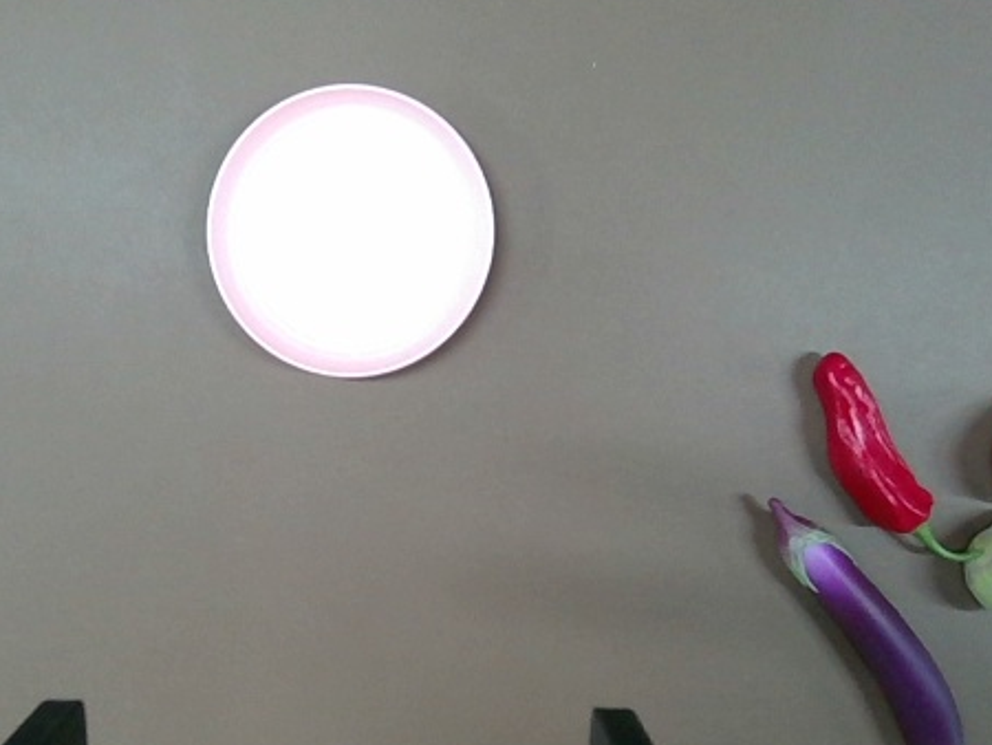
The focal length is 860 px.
As the crow flies, the chili pepper at pixel (874,470) to the long slim glossy purple eggplant at pixel (898,657) is 0.14 meters.
In reality, the pink plate is 0.20 meters wide.
